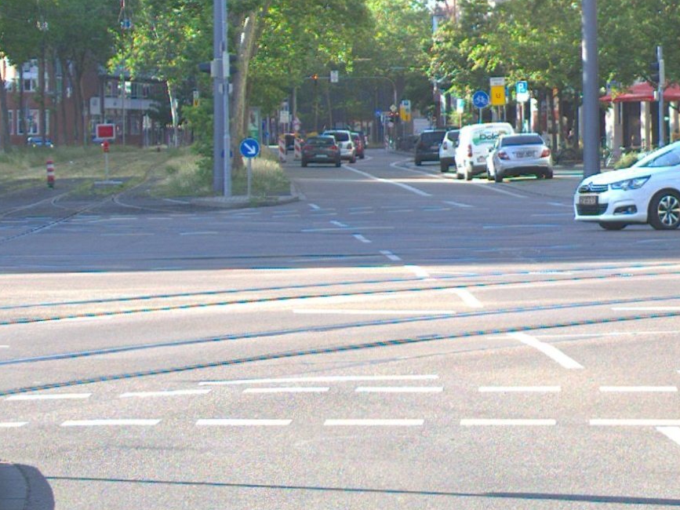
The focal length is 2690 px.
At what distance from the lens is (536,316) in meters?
22.4

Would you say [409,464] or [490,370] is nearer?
[409,464]

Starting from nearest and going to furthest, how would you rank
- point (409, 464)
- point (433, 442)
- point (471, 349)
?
point (409, 464) < point (433, 442) < point (471, 349)

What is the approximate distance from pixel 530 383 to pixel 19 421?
3399mm

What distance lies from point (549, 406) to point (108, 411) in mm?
2492

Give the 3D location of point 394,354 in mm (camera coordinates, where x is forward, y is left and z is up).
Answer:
(19185, -390, -701)

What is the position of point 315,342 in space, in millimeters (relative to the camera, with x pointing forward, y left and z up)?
(20172, 183, -652)

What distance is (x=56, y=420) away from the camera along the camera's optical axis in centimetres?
1477

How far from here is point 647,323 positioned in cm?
2175

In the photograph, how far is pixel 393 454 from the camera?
1295cm

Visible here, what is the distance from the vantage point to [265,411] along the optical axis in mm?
14987

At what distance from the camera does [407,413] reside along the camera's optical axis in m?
15.0

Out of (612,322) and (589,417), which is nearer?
(589,417)

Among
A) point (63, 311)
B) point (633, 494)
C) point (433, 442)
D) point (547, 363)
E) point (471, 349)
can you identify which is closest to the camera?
point (633, 494)

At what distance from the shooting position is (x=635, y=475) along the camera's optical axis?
12.1 metres

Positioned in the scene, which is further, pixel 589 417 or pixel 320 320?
pixel 320 320

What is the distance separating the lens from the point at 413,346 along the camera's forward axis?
19900mm

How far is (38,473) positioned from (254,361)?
21.4 feet

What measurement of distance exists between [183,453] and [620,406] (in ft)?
10.5

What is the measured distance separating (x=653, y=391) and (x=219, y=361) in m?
3.86

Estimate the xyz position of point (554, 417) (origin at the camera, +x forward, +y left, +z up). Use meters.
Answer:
(14.67, -1.17, -0.88)

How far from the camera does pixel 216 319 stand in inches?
879

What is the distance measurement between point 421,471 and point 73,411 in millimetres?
3671
